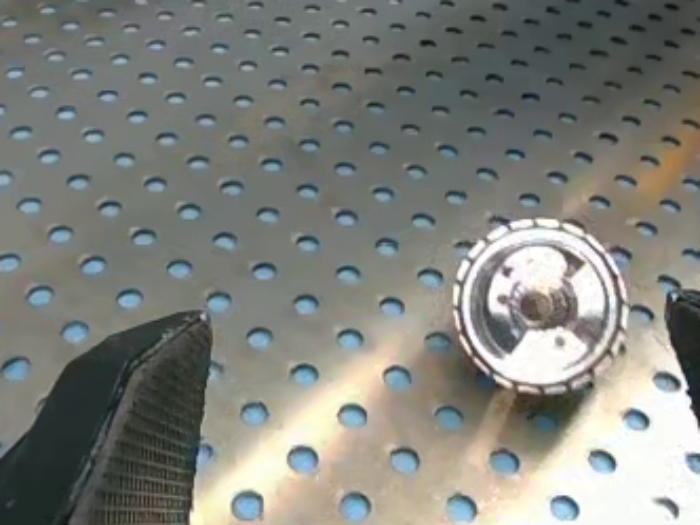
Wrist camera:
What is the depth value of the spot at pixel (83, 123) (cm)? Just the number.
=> 25.1
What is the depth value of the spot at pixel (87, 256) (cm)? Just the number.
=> 21.4
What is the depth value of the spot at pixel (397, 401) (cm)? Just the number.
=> 18.9
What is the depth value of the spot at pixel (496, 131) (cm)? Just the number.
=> 26.6
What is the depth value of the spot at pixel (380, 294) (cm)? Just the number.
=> 21.2
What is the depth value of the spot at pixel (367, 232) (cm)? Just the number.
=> 22.9
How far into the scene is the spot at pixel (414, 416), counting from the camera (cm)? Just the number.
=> 18.7
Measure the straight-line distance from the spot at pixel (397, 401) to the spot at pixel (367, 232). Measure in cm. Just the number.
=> 5.6
